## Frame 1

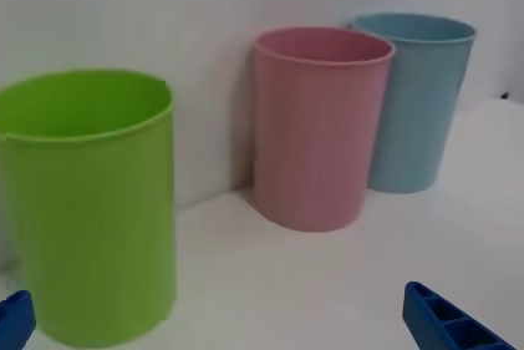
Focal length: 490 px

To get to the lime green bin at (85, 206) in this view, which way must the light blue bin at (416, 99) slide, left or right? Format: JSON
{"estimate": "left"}
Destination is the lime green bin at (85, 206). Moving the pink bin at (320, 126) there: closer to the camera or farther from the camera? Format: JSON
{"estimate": "closer"}
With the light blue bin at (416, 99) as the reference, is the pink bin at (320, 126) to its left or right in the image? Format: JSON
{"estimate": "left"}
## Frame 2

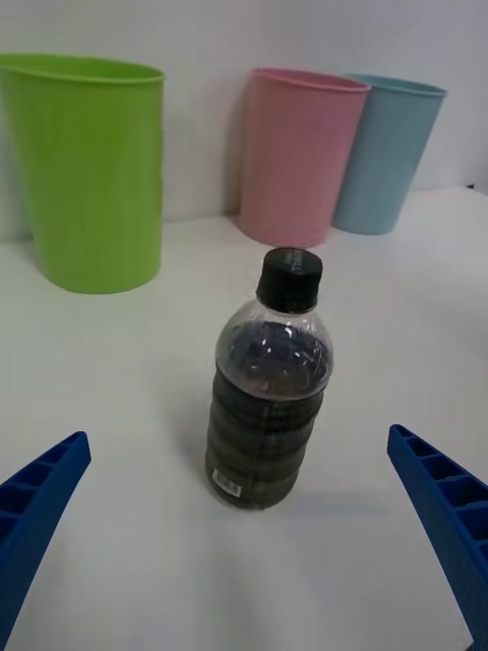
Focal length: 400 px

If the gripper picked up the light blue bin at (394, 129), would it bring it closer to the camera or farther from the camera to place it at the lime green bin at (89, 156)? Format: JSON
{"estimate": "closer"}
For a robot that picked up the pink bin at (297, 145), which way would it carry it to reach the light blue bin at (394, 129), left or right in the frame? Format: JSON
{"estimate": "right"}
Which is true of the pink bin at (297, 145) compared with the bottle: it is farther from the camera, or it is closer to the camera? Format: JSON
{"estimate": "farther"}
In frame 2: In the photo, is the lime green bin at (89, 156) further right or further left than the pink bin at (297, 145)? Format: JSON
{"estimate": "left"}
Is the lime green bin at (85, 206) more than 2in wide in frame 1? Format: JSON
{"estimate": true}
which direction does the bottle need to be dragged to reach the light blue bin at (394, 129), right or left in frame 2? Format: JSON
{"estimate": "right"}
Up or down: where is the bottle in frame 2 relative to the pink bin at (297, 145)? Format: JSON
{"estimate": "down"}
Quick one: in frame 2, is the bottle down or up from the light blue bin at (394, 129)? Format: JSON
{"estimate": "down"}
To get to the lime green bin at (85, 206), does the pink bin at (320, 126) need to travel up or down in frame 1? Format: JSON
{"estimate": "down"}
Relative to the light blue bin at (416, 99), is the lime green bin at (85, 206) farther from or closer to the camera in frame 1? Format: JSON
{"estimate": "closer"}
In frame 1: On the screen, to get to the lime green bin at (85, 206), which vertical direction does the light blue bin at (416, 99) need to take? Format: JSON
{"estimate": "down"}
